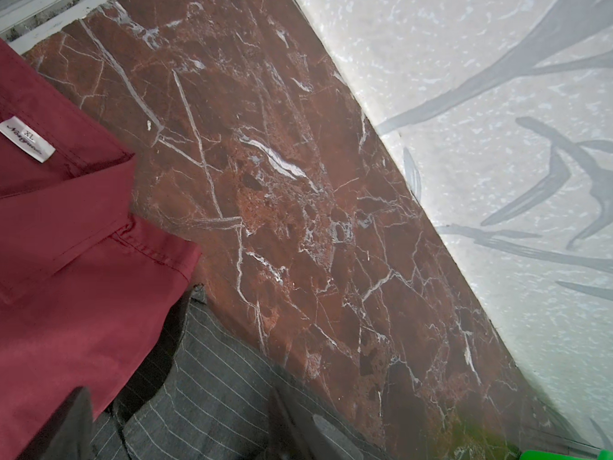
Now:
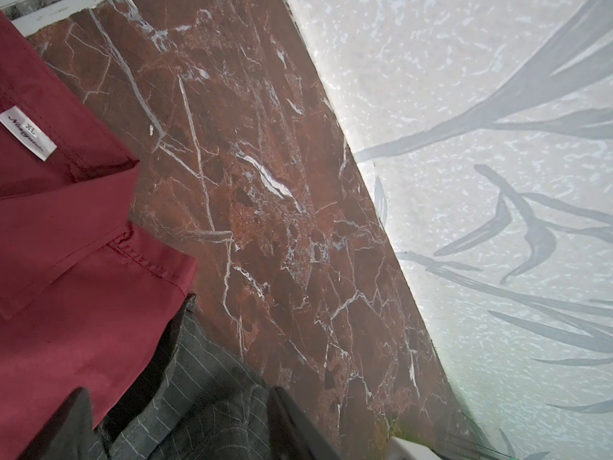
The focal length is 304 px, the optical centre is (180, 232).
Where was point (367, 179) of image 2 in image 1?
[394, 151]
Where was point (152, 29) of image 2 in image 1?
[143, 29]
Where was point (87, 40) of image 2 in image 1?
[80, 48]
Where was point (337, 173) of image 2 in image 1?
[356, 148]
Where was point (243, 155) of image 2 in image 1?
[247, 140]
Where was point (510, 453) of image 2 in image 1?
[606, 446]
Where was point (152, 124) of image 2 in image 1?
[150, 119]
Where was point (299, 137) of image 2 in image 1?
[309, 115]
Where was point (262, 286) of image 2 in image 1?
[279, 270]
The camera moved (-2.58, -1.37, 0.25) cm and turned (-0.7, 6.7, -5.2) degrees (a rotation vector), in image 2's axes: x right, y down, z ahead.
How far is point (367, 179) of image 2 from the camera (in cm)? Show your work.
Same point in image 1: (394, 151)
Lens distortion: small
Without the rotation = (394, 151) rotated by (0.7, -6.7, 5.2) degrees = (351, 170)
Parallax in x = 351 − 367 = -16 px
Pixels from centre = 351 − 180 = 171 px
Depth = (focal length × move right − pixels from centre × move ahead) ÷ parallax = (304 × (-2.58) − 171 × 0.25) ÷ (-16) = (-784.32 − 42.75) ÷ (-16) = -827.07 ÷ (-16) = 51.7 cm
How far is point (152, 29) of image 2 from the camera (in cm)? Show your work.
Same point in image 1: (143, 29)
Lens distortion: small, but non-square pixels can throw off triangulation
Depth ≈ 27.4 cm
